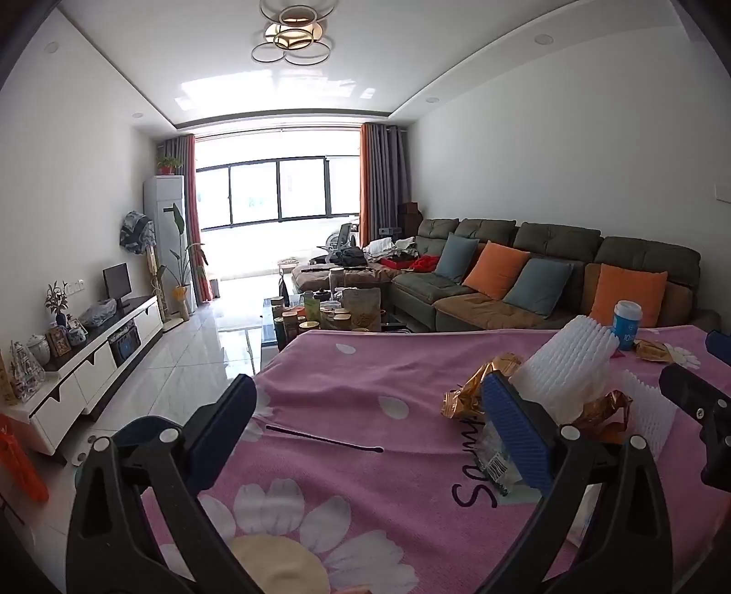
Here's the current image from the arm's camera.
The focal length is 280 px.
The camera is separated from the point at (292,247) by 4.91 m.
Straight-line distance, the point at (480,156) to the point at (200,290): 3.63 m.
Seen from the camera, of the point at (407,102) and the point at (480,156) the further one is the point at (407,102).
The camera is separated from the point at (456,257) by 2.21 m.
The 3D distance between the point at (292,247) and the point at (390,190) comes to 2.14 m.
